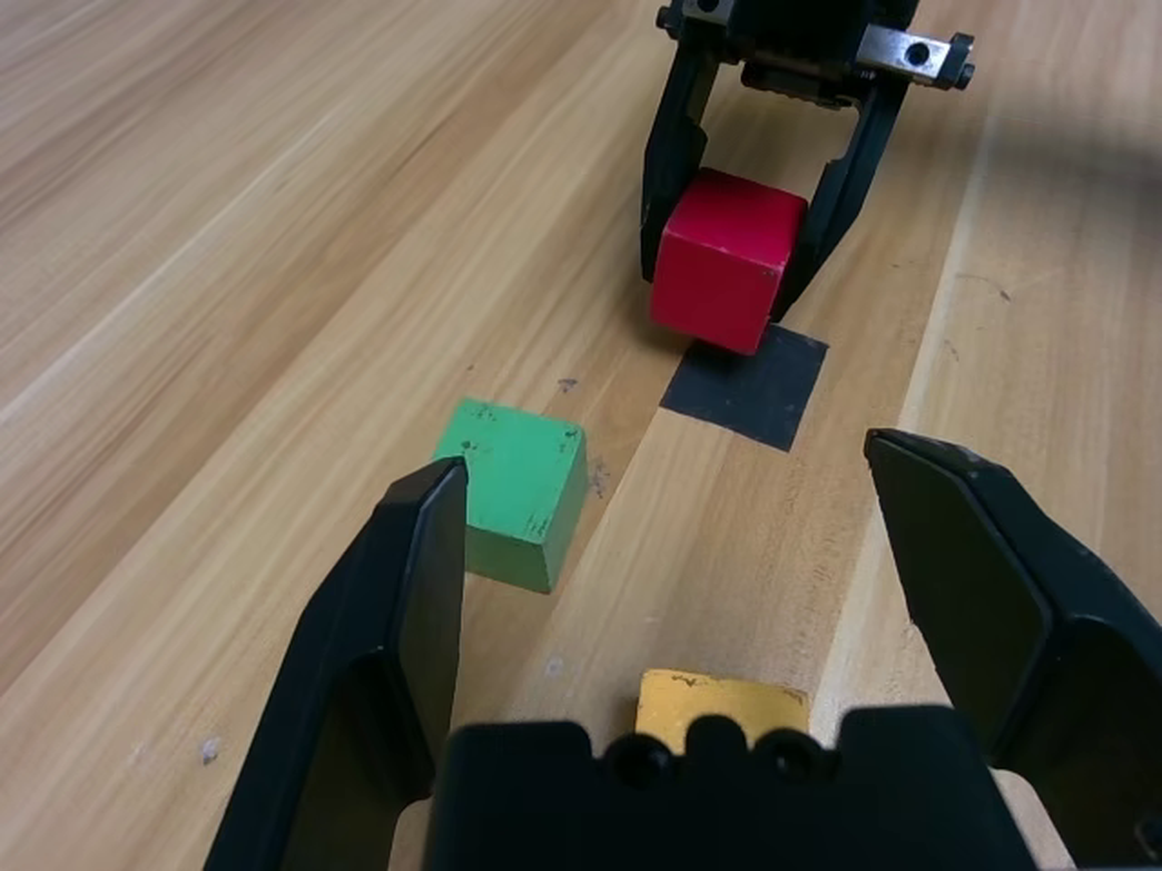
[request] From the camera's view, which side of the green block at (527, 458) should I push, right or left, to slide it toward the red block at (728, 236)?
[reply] left
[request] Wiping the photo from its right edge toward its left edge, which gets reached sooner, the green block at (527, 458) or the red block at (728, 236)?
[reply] the red block
